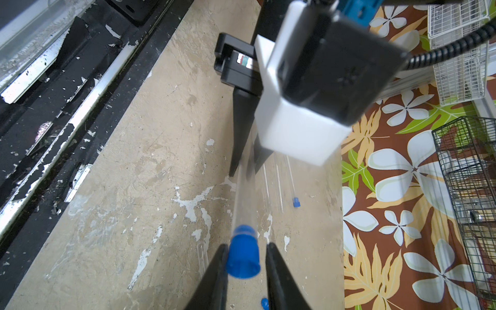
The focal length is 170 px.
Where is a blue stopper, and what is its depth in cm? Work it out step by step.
Pixel: (243, 258)
Endpoints: (229, 252), (258, 252)
Span in pixels = 258 - 229 = 29 px
Real span ≈ 1.4 cm
Depth = focal length · real span / span in pixels = 170 · 1.4 / 29 = 8.2 cm
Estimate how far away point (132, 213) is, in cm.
21.5
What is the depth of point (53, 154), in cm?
17.9
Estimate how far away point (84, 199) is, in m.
0.189
